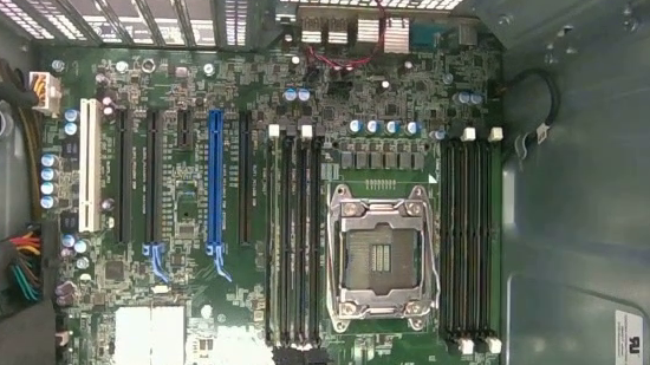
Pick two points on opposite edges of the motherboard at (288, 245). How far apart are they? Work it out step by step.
True span ≈ 30.5 cm
Endpoints: (61, 249), (498, 242)
Span in the image = √((498 − 61)² + (249 − 242)²) = 437 px
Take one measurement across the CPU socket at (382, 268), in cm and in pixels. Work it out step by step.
True span ≈ 8.3 cm
Endpoints: (382, 199), (382, 317)
Span in the image = 317 − 199 = 118 px
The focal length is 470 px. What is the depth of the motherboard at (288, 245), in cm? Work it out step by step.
Distance = focal length × true span ÷ span in the image = 470 × 30.5 ÷ 437 = 32.8 cm
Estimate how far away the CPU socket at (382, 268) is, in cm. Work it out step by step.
Distance = focal length × true span ÷ span in the image = 470 × 8.3 ÷ 118 = 33.1 cm
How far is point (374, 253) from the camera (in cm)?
32.8
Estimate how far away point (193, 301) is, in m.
0.318
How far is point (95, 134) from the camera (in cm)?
30.4
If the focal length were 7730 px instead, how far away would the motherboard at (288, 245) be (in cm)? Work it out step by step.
Distance = focal length × true span ÷ span in the image = 7730 × 30.5 ÷ 437 = 539.5 cm
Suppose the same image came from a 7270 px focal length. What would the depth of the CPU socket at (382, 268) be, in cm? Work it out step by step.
Distance = focal length × true span ÷ span in the image = 7270 × 8.3 ÷ 118 = 511.4 cm
